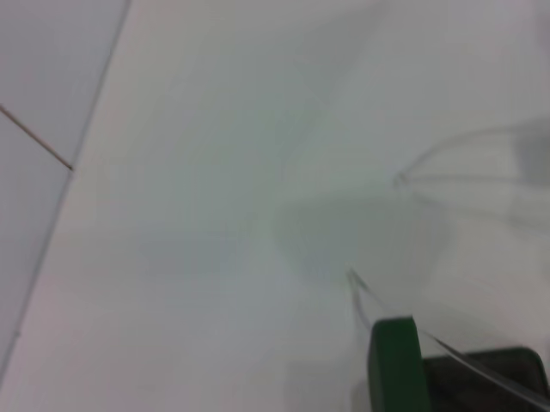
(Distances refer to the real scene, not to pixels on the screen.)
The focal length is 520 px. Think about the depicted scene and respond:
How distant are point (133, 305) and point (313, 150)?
0.534 ft

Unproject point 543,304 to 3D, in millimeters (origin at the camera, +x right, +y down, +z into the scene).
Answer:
(138, 48, 266)

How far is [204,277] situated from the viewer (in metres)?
0.347

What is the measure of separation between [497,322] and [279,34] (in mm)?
285

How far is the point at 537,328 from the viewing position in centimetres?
26.2

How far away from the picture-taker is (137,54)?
493 mm

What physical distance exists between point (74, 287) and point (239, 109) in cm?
18.2

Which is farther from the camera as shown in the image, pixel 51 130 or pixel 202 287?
pixel 51 130

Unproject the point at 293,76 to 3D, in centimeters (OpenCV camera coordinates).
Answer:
(1.9, -10.3, 40.9)

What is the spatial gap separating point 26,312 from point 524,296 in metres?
0.329

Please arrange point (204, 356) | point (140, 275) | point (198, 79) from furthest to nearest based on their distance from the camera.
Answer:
1. point (198, 79)
2. point (140, 275)
3. point (204, 356)

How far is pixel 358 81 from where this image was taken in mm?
383

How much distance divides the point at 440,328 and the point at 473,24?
0.726 feet

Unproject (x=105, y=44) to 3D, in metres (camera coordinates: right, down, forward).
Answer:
(-0.151, -0.152, 0.487)

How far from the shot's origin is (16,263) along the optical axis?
0.375 meters

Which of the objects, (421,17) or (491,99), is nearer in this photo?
(491,99)

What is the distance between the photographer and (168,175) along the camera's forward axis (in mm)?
405

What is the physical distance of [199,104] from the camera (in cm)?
43.1

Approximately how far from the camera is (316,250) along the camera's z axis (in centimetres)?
32.8

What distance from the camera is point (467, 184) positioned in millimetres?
314

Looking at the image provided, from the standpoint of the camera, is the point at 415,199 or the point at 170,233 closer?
the point at 415,199

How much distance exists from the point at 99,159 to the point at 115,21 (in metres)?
0.152

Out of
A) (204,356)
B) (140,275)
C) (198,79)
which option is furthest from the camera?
(198,79)
